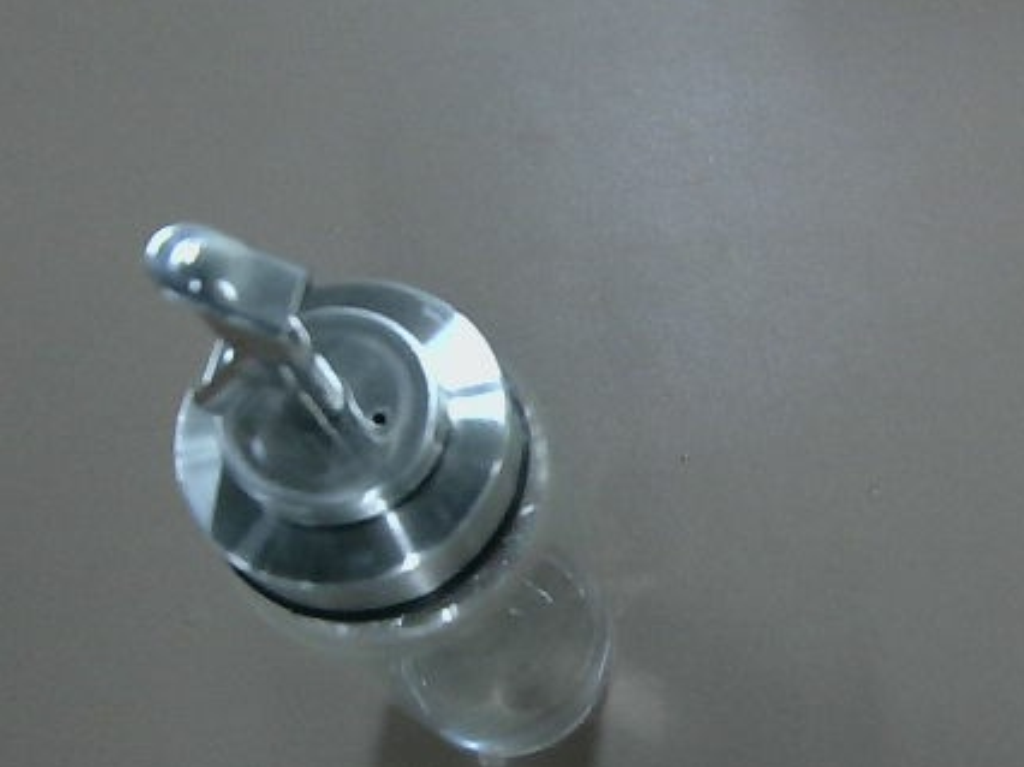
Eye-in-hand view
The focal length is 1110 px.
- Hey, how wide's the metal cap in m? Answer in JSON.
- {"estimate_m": 0.052}
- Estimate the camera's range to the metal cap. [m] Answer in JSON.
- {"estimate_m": 0.168}
